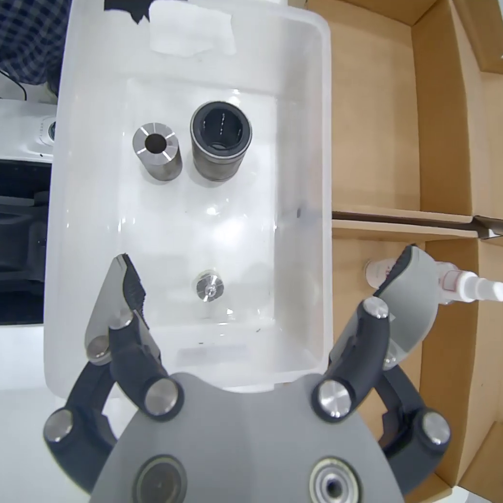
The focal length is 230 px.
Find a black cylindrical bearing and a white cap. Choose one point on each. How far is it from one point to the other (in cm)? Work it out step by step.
Black cylindrical bearing: at (220, 129), depth ≈ 21.2 cm
White cap: at (477, 288), depth ≈ 17.3 cm
Difference across the image ≈ 25.5 cm
Depth difference = 21.2 − 17.3 = 3.9 cm
Total distance = √(difference across the image² + depth difference²) = √(25.5² + 3.9²) = 25.8 cm
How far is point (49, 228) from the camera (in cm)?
13.6
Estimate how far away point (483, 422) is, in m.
0.29
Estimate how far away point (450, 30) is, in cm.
26.9
